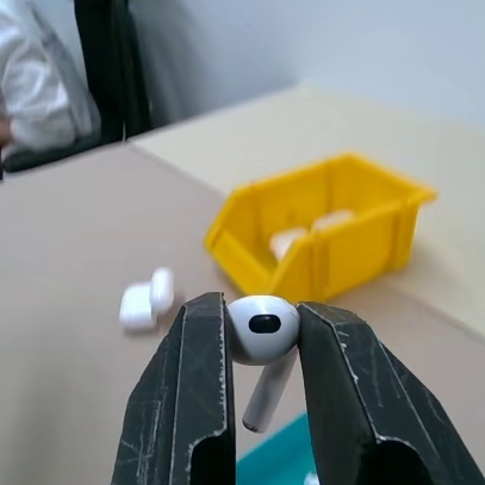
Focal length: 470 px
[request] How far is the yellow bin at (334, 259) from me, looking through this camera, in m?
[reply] 0.368
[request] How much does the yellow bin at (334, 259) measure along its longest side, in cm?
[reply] 18.8
